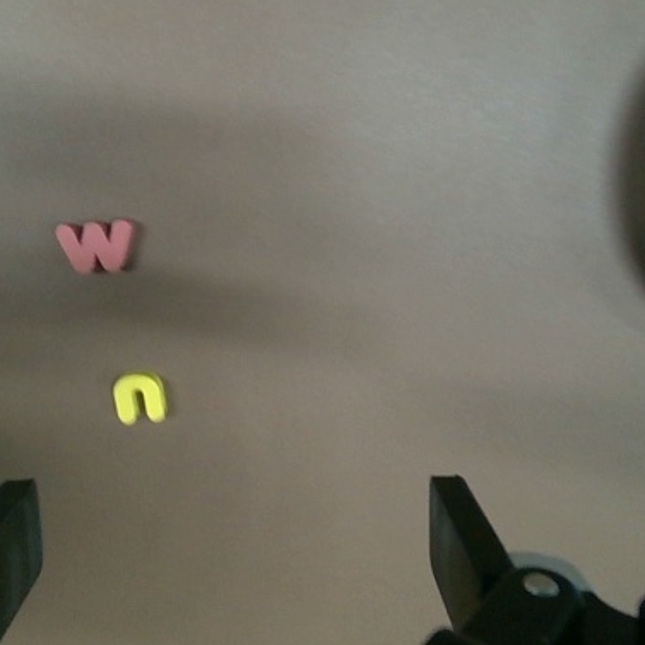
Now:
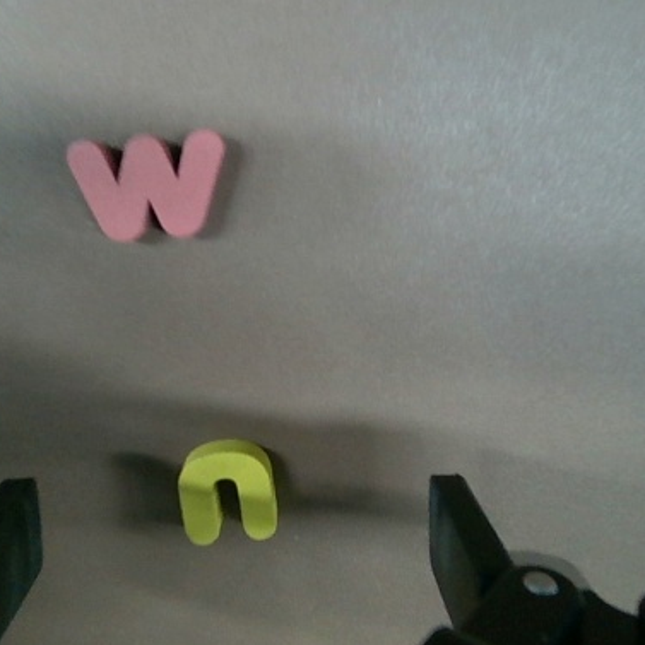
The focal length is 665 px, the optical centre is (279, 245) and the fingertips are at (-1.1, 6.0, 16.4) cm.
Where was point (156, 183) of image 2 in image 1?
[98, 245]
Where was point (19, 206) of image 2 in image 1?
[33, 254]
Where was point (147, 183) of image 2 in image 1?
[94, 245]
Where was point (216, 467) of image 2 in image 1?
[132, 384]
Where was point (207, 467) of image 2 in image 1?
[128, 384]
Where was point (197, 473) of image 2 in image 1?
[123, 387]
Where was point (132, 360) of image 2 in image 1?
[90, 330]
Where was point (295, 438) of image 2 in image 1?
[176, 367]
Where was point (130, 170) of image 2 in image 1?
[86, 238]
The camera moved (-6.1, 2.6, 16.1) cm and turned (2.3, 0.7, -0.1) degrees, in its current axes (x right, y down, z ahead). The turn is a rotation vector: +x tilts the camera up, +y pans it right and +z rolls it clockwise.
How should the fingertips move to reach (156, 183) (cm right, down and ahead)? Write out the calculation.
In image 1: (98, 245)
Lens distortion: small
Without the rotation = (98, 245) rotated by (-2.3, -0.7, 0.1) degrees = (89, 271)
Shift in y = 271 - 183 = 88 px
Pixels from centre = 271 - 245 = 26 px
Depth = (focal length * move down - pixels from centre * move ahead) / shift = (665 * 2.6 - 26 * 16.1) / 88 = (1729 - 418.6) / 88 = 1310.4 / 88 = 14.9 cm
Right of the camera = (x - centre x) * depth / focal length = (156 - 279) * 14.9 / 665 = -2.8 cm
Down from the camera = (y - centre y) * depth / focal length = (183 - 245) * 14.9 / 665 = -1.4 cm
From the fingertips = (right, down, depth) - fingertips = (-2.8, -1.4, 14.9) - (-1.1, 6.0, 16.4) = (-1.7, -7.4, -1.5) cm
Would closing now pinch that exact spot? no
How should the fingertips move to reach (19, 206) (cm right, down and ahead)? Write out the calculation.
In image 1: (33, 254)
Lens distortion: small
Without the rotation = (33, 254) rotated by (-2.3, -0.7, 0.1) degrees = (23, 280)
Shift in y = 280 - 206 = 74 px
Pixels from centre = 280 - 245 = 35 px
Depth = (focal length * move down - pixels from centre * move ahead) / shift = (665 * 2.6 - 35 * 16.1) / 74 = (1729 - 563.5) / 74 = 1165.5 / 74 = 15.8 cm
Right of the camera = (x - centre x) * depth / focal length = (19 - 279) * 15.8 / 665 = -6.2 cm
Down from the camera = (y - centre y) * depth / focal length = (206 - 245) * 15.8 / 665 = -0.9 cm
From the fingertips = (right, down, depth) - fingertips = (-6.2, -0.9, 15.8) - (-1.1, 6.0, 16.4) = (-5.1, -6.9, -0.6) cm
Would closing now pinch that exact spot? no
